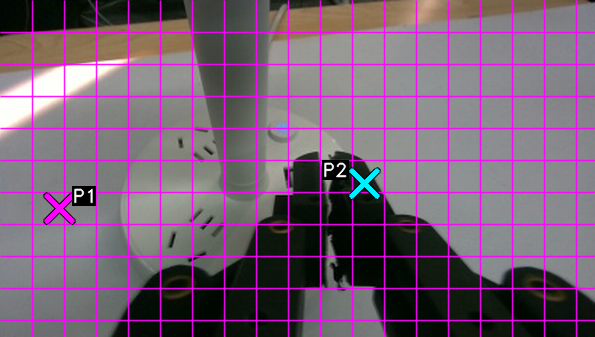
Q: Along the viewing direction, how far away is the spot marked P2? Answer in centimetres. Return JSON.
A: {"estimate_cm": 8.6}
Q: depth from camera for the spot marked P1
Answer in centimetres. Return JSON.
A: {"estimate_cm": 16.6}
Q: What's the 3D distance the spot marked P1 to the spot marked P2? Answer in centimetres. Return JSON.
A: {"estimate_cm": 17.0}
